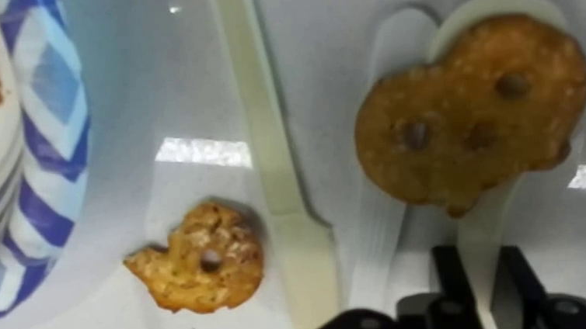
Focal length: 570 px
Operator: Longest side of the bitten cookie at (468, 119) — how long, in cm? A rough figure will do. Write numbers in words.
Robot: Six centimetres
Operator: Let me know the depth of the bitten cookie at (468, 119). Report lengths in cm. A rough figure will do. Write numbers in words.
Robot: Fifteen centimetres
Operator: need width of the bitten cookie at (468, 119)
Report lengths in cm. A rough figure will do. Write numbers in words.
Robot: Four centimetres
